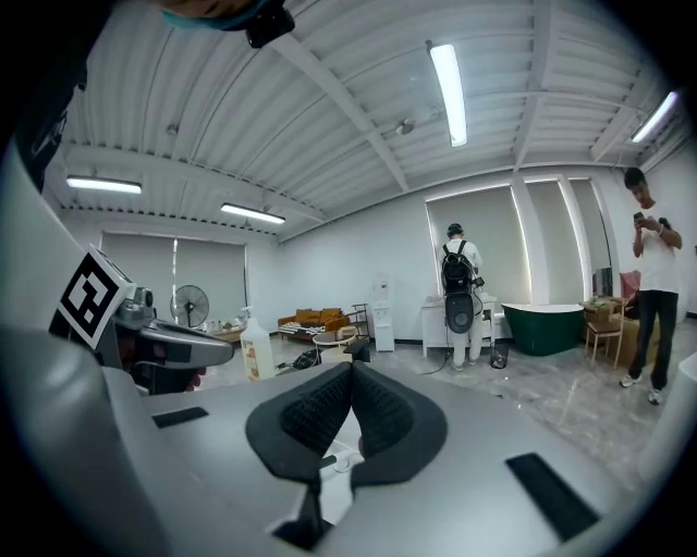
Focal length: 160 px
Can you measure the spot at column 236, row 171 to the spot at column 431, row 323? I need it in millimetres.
3768 mm

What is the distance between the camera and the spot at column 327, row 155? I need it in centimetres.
202.4 cm

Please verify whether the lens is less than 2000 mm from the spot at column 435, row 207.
no

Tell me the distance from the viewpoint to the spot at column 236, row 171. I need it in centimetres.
195.5 cm

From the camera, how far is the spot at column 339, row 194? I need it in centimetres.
312.3 cm

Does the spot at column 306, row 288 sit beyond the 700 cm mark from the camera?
no

